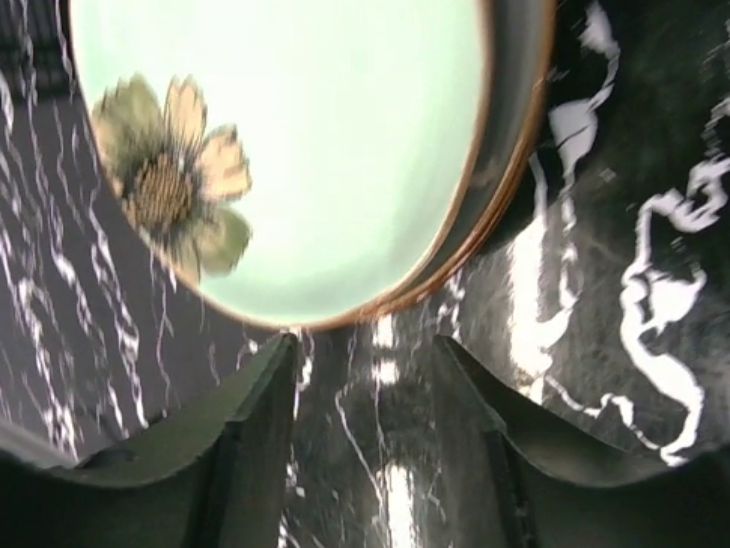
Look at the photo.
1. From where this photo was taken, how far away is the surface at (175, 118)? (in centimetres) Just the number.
25.3
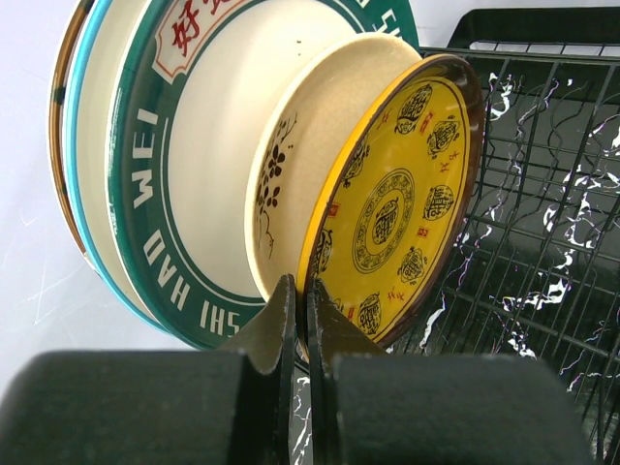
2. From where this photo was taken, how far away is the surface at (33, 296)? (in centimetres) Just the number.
30.7
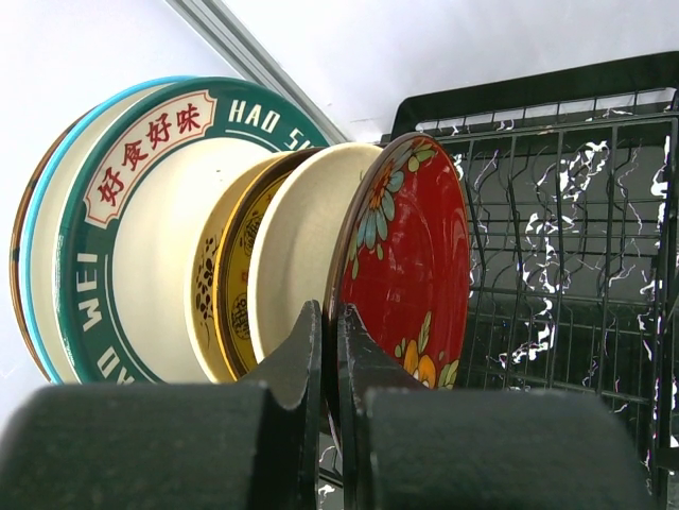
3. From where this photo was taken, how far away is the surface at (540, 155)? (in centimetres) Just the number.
47.5
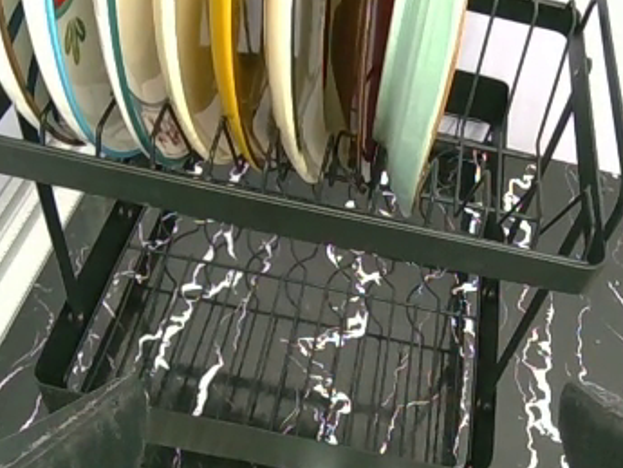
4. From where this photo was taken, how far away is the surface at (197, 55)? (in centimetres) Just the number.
29.1
